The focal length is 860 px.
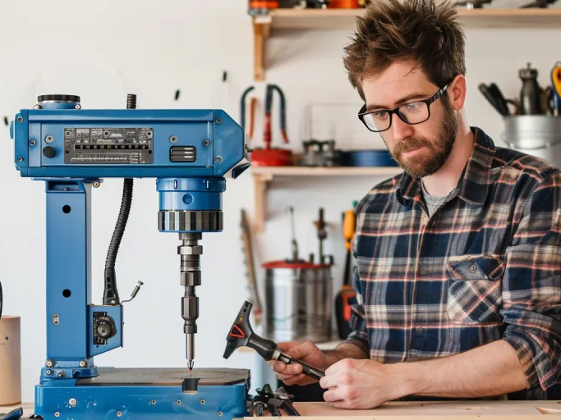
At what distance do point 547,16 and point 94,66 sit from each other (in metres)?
1.76

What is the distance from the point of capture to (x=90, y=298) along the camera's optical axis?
5.16 ft

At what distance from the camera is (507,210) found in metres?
1.78

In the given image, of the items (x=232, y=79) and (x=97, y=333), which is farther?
(x=232, y=79)

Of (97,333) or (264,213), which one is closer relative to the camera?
(97,333)

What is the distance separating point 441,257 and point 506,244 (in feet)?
0.52

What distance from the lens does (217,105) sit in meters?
3.45

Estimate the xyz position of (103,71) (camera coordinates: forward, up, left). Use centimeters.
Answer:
(342, 55, 71)

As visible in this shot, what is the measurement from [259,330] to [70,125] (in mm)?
1888

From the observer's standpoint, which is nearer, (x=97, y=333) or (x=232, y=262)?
(x=97, y=333)

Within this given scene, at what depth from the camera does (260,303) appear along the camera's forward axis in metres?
3.42

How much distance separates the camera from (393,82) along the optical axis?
178cm

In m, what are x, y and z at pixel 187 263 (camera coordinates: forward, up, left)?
(1.50, -0.09, 0.16)

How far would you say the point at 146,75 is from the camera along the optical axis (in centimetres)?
343

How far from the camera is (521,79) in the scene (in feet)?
10.7

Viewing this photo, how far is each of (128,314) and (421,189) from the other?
1805mm

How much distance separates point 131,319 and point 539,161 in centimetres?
208

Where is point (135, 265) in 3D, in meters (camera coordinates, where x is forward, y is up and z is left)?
(3.45, -0.22, 0.58)

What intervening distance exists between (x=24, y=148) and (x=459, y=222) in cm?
92

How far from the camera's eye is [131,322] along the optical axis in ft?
11.3

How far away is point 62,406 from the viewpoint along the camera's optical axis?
1.48m
